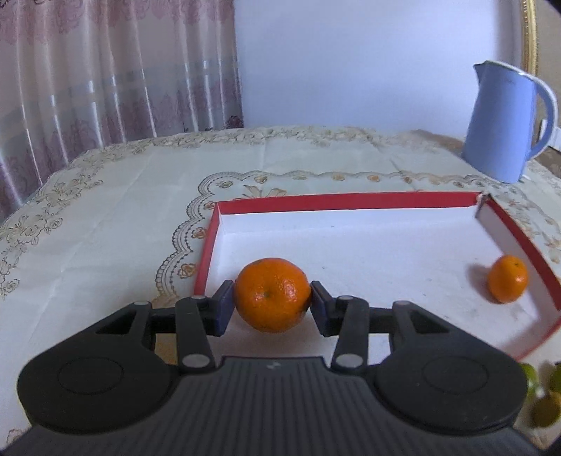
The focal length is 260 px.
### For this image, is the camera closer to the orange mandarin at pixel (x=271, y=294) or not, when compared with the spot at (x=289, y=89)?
yes

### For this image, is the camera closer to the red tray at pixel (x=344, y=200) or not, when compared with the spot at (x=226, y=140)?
yes

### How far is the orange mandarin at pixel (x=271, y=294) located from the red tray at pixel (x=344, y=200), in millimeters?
145 millimeters

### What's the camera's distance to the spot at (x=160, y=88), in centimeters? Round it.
77 centimeters

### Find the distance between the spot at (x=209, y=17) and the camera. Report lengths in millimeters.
843 millimeters

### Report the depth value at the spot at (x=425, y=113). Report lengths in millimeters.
895 millimeters

